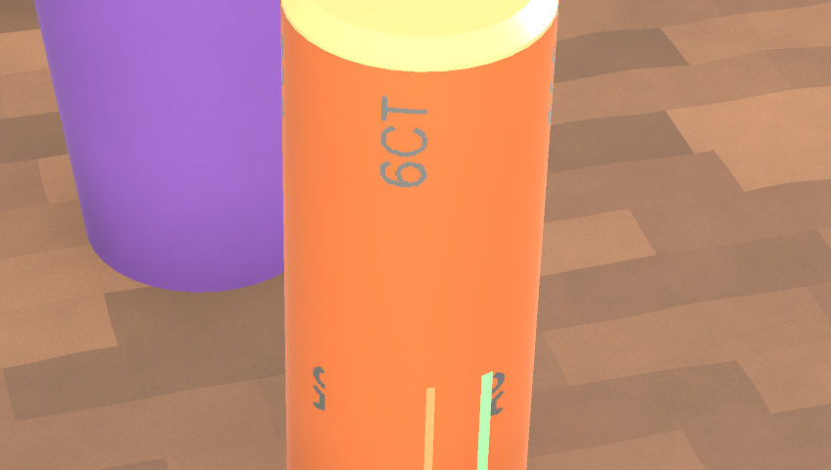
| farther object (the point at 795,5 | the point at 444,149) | the point at 795,5 |
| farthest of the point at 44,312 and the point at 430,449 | the point at 44,312 |
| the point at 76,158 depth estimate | 57.0 cm |
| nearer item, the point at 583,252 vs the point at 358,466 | the point at 358,466 |
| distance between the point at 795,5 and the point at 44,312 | 25.4 cm |
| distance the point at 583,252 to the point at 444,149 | 16.6 cm |
